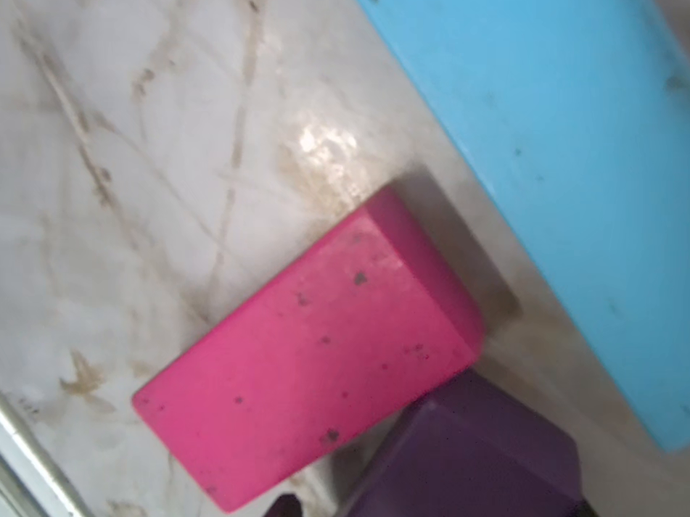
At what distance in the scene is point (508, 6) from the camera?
0.056 meters

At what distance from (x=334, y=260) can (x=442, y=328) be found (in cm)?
1.9

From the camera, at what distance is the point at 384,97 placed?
3.11 inches

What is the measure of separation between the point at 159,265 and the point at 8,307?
0.042 m

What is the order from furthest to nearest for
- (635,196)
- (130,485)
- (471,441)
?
1. (130,485)
2. (471,441)
3. (635,196)

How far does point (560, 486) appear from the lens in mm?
76

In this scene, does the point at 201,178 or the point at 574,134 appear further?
the point at 201,178

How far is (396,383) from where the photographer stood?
0.253 feet

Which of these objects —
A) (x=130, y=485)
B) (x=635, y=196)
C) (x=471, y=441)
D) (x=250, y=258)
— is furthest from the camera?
(x=130, y=485)

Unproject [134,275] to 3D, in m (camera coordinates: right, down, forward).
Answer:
(-0.041, 0.003, 0.109)

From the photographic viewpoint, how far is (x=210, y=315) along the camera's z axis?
0.346 feet

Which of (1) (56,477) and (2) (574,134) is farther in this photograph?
(1) (56,477)

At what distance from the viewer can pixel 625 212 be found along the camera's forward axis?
58 millimetres

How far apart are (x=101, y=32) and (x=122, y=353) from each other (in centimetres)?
6.1

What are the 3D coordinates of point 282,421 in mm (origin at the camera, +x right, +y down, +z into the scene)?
(-10, 26, 87)

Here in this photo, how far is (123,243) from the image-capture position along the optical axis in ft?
0.351

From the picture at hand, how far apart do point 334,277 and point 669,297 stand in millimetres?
47

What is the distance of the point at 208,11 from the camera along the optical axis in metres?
0.085

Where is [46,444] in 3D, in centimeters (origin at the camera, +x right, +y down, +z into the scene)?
(-7.0, 4.2, 13.5)

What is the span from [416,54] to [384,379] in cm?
4.5

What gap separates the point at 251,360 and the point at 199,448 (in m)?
0.022

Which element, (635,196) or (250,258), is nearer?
(635,196)

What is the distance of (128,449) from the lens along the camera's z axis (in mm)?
126
